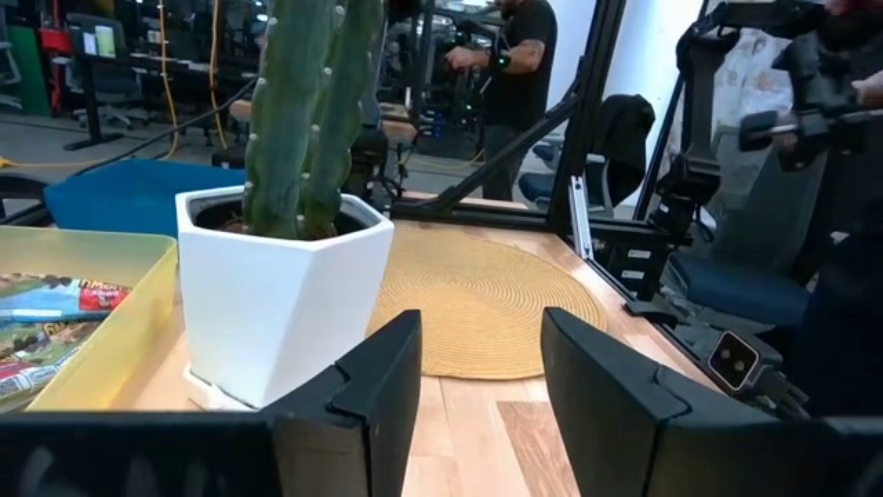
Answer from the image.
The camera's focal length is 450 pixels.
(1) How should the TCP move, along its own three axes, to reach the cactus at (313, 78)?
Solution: left: 0.085 m, up: 0.062 m, forward: 0.172 m
